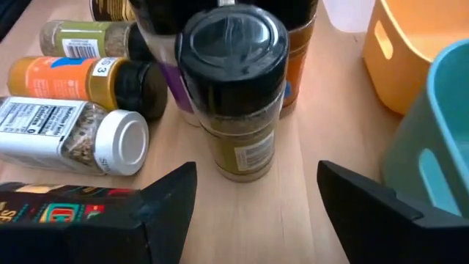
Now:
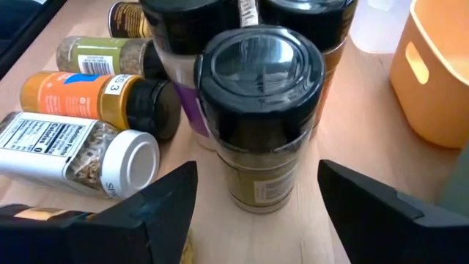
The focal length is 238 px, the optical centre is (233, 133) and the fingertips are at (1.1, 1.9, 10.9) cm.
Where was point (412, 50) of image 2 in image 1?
[379, 27]
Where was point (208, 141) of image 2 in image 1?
[193, 118]
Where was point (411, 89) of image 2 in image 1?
[379, 64]
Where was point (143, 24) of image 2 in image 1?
[125, 7]
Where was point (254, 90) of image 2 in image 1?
[229, 62]
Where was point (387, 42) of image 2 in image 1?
[360, 21]
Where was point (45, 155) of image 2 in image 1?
[39, 135]
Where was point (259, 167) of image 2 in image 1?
[238, 133]
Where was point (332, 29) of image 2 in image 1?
[301, 8]
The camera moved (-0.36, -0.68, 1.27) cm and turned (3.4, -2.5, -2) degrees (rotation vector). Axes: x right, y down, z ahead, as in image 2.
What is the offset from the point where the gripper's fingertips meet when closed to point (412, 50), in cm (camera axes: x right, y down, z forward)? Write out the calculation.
Match in image 1: (379, 27)
Lens distortion: small
Corrected for the turn = (379, 27) rotated by (-3.4, 2.5, 2) degrees = (393, 46)
Disparity in x = 393 - 412 = -19 px
Pixels from centre = 393 - 233 = 160 px
Depth = (focal length * move right - pixels from centre * move ahead) / disparity = (238 * (-0.36) - 160 * 1.27) / (-19) = (-85.68 - 203.2) / (-19) = -288.88 / (-19) = 15.2 cm
Right of the camera ~ 11.6 cm
Down from the camera ~ -5.4 cm
Offset = (right, down, depth) - fingertips = (11.6, -5.4, 15.2) - (1.1, 1.9, 10.9) = (10.5, -7.3, 4.3) cm
Between the fingers? no
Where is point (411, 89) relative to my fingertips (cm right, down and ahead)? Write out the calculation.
Match in image 1: (379, 64)
Lens distortion: small
Corrected for the turn = (379, 64) rotated by (-3.4, 2.5, 2) degrees = (393, 83)
Disparity in x = 393 - 411 = -18 px
Pixels from centre = 393 - 233 = 160 px
Depth = (focal length * move right - pixels from centre * move ahead) / disparity = (238 * (-0.36) - 160 * 1.27) / (-18) = (-85.68 - 203.2) / (-18) = -288.88 / (-18) = 16.0 cm
Right of the camera ~ 12.1 cm
Down from the camera ~ -3.0 cm
Offset = (right, down, depth) - fingertips = (12.1, -3.0, 16.0) - (1.1, 1.9, 10.9) = (11.0, -4.9, 5.1) cm
Between the fingers? no
